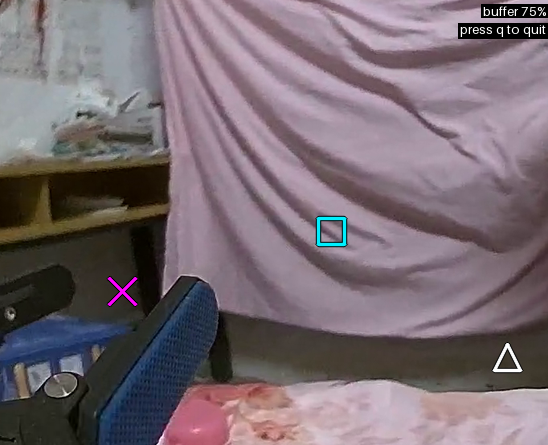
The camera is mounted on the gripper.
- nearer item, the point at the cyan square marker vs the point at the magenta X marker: point at the cyan square marker
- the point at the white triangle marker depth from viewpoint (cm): 109.1
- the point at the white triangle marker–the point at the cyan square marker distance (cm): 53.6
